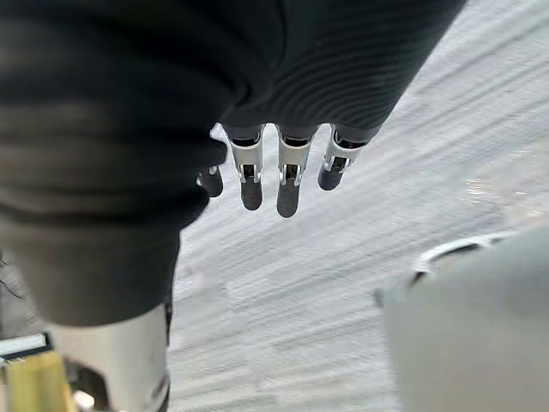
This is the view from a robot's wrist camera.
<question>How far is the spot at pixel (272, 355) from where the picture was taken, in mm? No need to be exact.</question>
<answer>Roughly 623 mm</answer>
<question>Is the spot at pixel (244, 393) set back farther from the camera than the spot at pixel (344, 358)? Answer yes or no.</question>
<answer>Yes</answer>
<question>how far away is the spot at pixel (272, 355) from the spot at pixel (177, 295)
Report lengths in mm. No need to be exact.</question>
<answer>Roughly 345 mm</answer>
